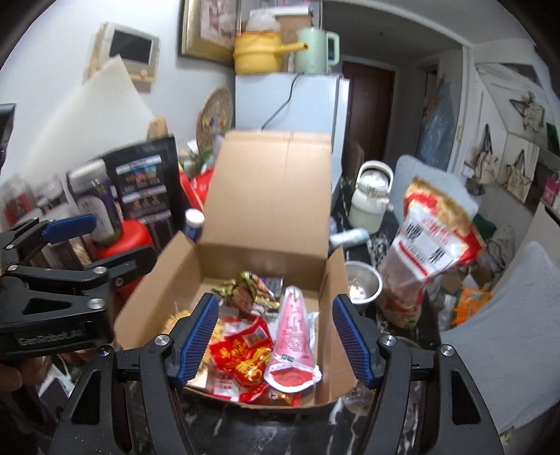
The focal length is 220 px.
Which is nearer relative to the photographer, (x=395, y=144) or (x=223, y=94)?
(x=223, y=94)

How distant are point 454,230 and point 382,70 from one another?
149.73 inches

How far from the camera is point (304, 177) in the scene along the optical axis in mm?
385

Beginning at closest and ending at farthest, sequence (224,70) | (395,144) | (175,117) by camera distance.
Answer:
(175,117) → (224,70) → (395,144)

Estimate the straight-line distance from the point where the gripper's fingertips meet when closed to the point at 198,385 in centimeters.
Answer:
19.9

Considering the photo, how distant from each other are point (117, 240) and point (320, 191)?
0.348m

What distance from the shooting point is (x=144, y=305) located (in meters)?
0.240

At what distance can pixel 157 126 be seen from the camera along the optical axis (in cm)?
30.2

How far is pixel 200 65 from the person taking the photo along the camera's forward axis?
24.08 inches

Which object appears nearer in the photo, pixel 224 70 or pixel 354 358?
pixel 354 358

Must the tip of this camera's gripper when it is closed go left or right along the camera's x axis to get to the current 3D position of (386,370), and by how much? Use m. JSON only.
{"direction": "right", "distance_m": 0.040}

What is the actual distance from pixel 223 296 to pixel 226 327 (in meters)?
0.065

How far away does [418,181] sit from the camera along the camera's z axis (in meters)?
0.294

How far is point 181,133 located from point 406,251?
77.5cm

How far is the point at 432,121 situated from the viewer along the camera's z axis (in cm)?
137.8

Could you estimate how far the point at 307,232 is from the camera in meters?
0.362

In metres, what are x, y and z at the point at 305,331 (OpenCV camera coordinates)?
(0.040, 0.128, 0.276)

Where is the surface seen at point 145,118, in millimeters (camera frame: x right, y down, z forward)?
(-347, -321, 433)

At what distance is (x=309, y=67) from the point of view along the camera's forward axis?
700 millimetres

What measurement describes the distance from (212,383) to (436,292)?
1584 millimetres

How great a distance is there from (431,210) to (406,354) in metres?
0.294

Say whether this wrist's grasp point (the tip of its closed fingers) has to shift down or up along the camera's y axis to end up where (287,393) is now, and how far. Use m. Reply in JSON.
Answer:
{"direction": "down", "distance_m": 0.152}

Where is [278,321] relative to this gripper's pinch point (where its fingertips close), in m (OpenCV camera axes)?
(0.003, 0.082, 0.167)

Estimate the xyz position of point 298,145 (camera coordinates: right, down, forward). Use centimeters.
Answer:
(4.5, -18.8, 40.4)

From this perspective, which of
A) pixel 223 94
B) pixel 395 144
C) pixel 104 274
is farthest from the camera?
pixel 395 144

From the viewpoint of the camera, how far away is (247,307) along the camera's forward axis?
11.37 inches

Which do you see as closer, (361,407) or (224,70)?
(361,407)
